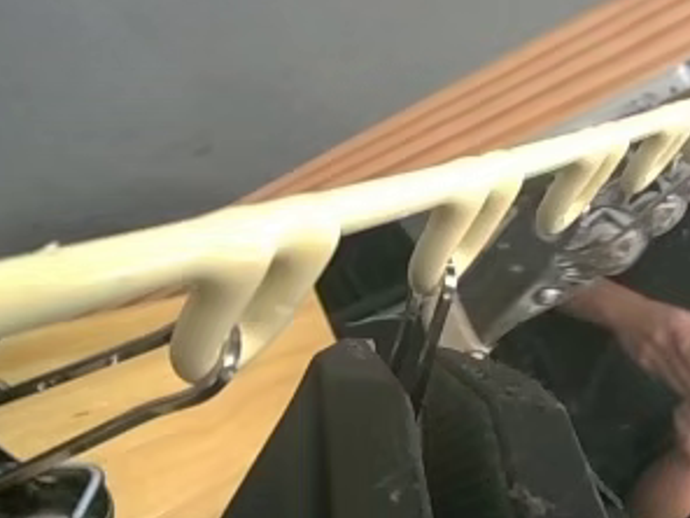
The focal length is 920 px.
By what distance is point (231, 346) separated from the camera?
0.084m

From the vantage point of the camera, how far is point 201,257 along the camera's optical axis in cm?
7.2

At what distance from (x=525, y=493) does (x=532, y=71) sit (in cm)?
44.4

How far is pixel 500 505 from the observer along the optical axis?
0.227 ft

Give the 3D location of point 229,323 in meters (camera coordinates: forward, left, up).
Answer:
(0.081, 0.010, -0.006)

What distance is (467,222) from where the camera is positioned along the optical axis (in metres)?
0.098

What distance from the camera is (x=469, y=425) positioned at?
79 mm

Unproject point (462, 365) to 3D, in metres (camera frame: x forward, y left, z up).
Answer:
(0.087, -0.011, -0.010)

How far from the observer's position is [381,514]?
0.066 meters

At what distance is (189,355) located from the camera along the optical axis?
8.3cm

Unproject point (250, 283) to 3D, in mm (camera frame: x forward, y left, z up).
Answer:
(77, 8, -2)

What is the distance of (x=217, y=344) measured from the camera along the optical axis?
3.25 inches

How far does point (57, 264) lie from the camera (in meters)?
0.068
